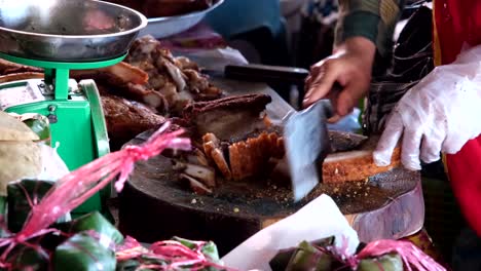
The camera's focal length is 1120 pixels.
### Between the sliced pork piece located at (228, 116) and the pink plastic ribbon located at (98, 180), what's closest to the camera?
The pink plastic ribbon.

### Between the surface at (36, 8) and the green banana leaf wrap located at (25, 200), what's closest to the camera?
The green banana leaf wrap located at (25, 200).

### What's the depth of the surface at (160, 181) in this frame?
1.77 m.

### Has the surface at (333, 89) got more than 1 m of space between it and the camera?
Yes.

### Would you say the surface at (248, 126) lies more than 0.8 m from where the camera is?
Yes.

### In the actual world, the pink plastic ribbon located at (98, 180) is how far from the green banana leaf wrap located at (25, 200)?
0.09 m.

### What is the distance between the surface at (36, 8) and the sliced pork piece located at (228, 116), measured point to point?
0.37 m.

